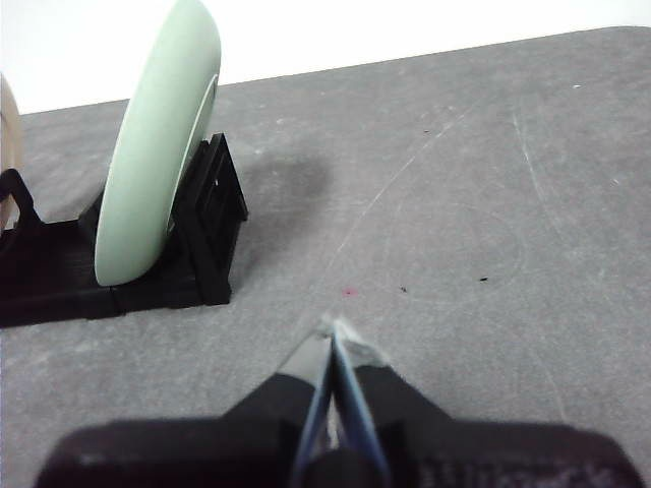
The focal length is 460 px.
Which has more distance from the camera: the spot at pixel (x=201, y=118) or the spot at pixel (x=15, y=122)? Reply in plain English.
As for the spot at pixel (x=15, y=122) and the spot at pixel (x=201, y=118), the farther away is the spot at pixel (x=15, y=122).
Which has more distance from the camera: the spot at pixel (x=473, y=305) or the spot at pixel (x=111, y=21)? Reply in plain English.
As for the spot at pixel (x=111, y=21) and the spot at pixel (x=473, y=305), the farther away is the spot at pixel (x=111, y=21).
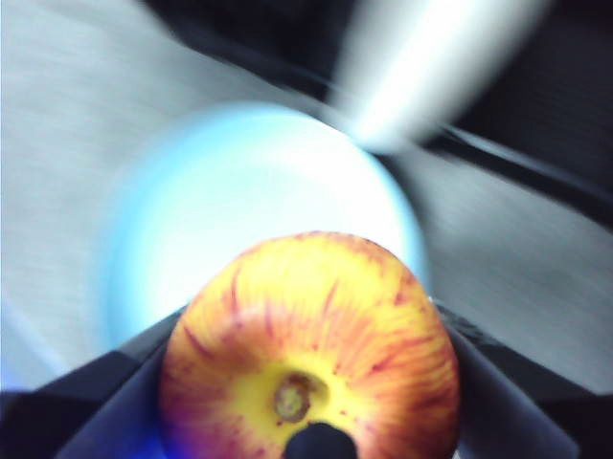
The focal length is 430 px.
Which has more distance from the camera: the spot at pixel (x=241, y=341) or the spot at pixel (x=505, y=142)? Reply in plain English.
As for the spot at pixel (x=505, y=142) and the spot at pixel (x=241, y=341), the farther away is the spot at pixel (x=505, y=142).
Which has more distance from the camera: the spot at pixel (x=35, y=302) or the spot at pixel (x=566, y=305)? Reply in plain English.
As for the spot at pixel (x=566, y=305) and the spot at pixel (x=35, y=302), the farther away is the spot at pixel (x=35, y=302).
